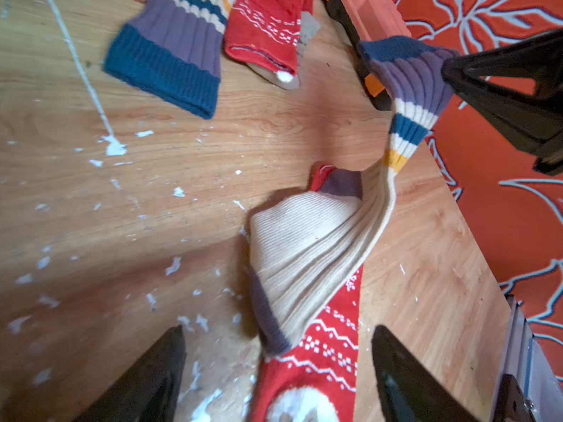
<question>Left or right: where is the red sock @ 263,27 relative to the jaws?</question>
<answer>Left.</answer>
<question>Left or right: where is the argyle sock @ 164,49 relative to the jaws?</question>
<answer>Left.</answer>
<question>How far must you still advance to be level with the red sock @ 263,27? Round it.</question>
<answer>~0.24 m.</answer>
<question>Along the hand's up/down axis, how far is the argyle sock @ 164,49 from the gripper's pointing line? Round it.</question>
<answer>Up: 0.11 m.</answer>
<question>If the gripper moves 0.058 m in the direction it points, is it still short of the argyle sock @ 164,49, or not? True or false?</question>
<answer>True.</answer>
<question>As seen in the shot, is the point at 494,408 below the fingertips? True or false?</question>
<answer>True.</answer>
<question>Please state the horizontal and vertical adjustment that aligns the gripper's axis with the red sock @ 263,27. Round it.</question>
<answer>Left: 0.01 m, then up: 0.13 m.</answer>
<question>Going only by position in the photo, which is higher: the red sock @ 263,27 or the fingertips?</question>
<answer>The red sock @ 263,27.</answer>
